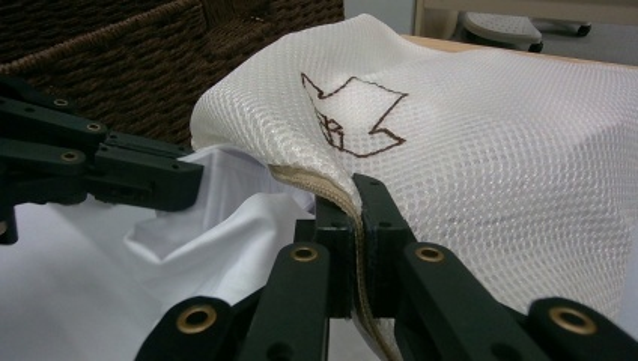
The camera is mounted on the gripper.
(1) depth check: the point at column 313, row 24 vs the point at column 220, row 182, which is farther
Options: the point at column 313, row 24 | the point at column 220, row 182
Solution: the point at column 313, row 24
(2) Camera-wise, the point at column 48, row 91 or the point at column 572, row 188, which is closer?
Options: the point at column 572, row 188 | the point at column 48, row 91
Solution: the point at column 572, row 188
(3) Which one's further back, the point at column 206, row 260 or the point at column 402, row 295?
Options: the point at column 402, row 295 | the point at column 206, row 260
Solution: the point at column 206, row 260
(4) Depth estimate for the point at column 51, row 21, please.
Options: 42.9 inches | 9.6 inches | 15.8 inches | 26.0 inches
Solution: 15.8 inches
